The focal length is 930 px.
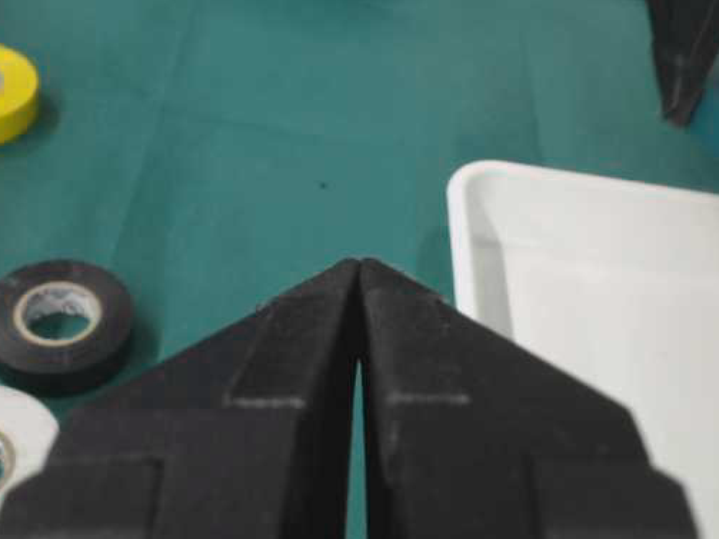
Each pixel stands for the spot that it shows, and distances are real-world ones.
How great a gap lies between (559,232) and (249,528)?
45.6 cm

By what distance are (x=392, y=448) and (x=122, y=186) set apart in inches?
16.90

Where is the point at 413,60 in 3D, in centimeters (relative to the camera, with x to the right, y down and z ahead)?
(3.7, -14.1, 62.6)

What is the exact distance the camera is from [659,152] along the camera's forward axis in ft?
1.999

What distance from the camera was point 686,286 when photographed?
522 mm

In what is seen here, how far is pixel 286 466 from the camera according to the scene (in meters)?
0.081

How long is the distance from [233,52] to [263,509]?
1.778ft

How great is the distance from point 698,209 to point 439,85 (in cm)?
18.9

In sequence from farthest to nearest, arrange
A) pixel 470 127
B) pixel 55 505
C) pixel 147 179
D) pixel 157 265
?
pixel 470 127, pixel 147 179, pixel 157 265, pixel 55 505

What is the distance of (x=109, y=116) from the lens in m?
0.526

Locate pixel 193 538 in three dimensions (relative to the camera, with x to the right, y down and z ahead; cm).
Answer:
(-1.4, 2.3, 7.9)

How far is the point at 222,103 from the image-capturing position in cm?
55.4

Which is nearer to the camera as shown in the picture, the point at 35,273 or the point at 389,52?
the point at 35,273

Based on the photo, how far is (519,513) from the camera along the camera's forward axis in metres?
0.079

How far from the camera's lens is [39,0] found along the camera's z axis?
59.0 centimetres

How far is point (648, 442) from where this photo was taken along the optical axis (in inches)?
17.39

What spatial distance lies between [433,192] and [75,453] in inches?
18.30

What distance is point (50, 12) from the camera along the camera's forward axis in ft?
1.915

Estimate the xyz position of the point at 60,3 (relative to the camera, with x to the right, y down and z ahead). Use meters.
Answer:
(-0.190, -0.169, 0.592)

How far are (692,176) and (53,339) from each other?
1.330 feet

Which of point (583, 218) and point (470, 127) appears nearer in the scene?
point (583, 218)

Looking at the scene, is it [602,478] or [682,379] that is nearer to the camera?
[602,478]

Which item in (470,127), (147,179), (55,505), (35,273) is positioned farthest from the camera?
(470,127)
